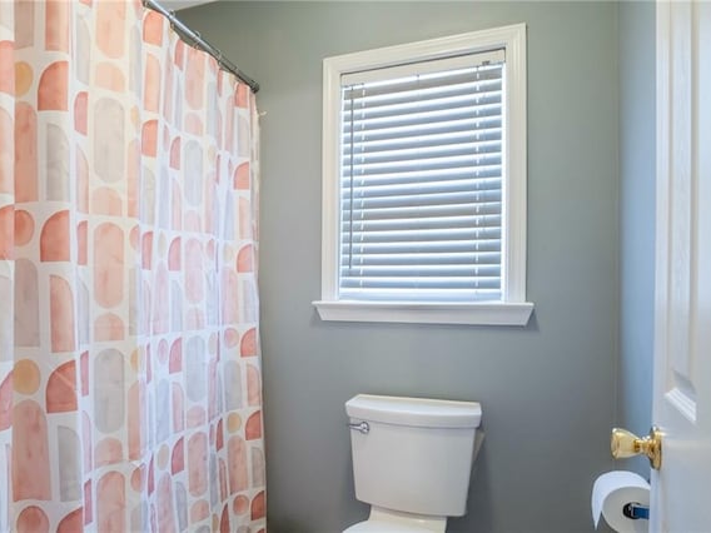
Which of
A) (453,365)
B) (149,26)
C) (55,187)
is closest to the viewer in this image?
(55,187)

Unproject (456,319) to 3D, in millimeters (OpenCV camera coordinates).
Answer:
(368, 193, 1510)

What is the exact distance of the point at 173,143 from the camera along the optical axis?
139cm

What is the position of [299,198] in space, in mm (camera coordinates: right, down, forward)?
(-231, -285, 1762)

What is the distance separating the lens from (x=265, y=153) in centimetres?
182

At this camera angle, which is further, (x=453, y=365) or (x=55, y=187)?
(x=453, y=365)

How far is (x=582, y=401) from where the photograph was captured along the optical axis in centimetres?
138

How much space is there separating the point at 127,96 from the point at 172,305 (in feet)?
2.02

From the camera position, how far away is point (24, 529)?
3.13 ft

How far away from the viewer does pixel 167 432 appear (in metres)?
1.32

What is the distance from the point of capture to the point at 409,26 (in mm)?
1603

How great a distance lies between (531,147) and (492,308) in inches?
22.9

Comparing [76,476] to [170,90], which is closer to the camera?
[76,476]

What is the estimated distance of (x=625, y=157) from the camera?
1272 mm

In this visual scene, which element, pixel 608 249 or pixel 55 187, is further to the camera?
pixel 608 249

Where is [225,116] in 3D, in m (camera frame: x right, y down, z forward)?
(-0.50, -0.57, 1.63)

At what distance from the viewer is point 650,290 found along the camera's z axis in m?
1.03

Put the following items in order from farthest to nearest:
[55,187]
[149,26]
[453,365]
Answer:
[453,365] > [149,26] > [55,187]

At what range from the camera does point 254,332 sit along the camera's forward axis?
171cm

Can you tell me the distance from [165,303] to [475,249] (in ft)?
3.51

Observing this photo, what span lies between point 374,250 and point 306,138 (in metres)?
0.56

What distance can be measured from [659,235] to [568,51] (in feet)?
3.31

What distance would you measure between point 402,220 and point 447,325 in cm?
44
